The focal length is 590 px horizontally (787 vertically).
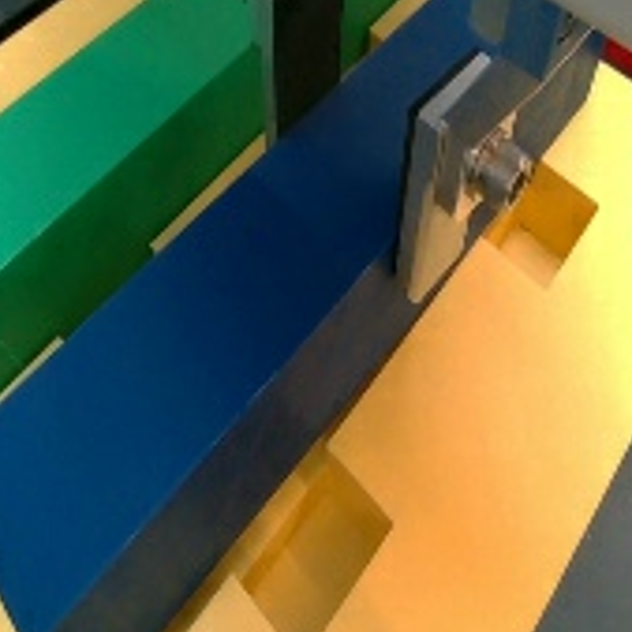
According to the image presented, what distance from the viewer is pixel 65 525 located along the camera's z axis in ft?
0.334

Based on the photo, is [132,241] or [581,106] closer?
[132,241]

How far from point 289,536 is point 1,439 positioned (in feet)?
0.264

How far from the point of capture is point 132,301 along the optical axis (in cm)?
12.2

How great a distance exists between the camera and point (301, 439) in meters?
0.141

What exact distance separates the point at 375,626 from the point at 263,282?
0.064 metres

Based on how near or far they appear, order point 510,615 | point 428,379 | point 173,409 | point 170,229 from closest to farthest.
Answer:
1. point 173,409
2. point 510,615
3. point 428,379
4. point 170,229

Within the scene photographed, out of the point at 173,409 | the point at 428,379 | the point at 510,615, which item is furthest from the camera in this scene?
the point at 428,379

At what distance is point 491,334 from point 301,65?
76 mm

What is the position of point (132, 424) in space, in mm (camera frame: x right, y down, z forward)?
(-34, 15, 110)

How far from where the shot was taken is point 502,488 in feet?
0.478

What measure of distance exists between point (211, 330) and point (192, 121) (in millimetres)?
69

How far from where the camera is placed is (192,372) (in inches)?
4.52

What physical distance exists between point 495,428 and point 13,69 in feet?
0.625

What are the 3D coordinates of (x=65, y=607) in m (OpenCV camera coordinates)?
(-0.041, 0.036, 0.096)

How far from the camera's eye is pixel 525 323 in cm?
16.5

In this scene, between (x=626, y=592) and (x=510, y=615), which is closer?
(x=510, y=615)

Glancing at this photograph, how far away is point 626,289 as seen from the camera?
0.168 m

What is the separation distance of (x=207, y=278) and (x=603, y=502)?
15.1 centimetres

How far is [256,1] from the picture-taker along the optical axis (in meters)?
0.131

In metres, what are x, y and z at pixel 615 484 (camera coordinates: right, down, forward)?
(0.103, 0.044, 0.200)

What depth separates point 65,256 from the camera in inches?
6.15
